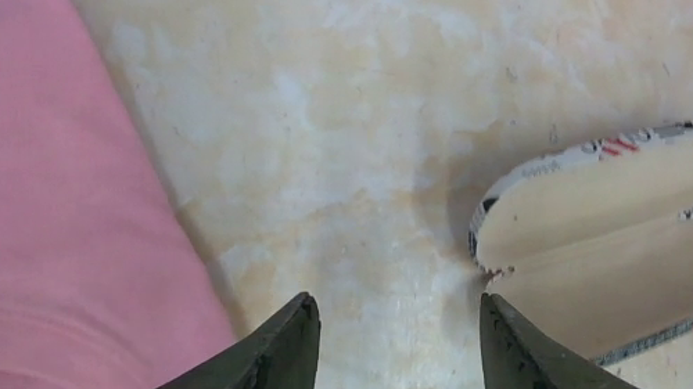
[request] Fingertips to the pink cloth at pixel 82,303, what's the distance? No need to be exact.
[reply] approximately 5 in
